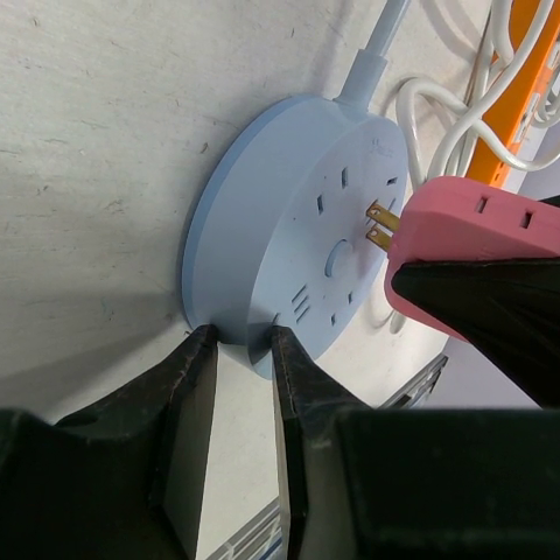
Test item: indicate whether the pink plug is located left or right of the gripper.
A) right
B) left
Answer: A
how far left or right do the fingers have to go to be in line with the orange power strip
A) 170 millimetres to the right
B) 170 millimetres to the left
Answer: A
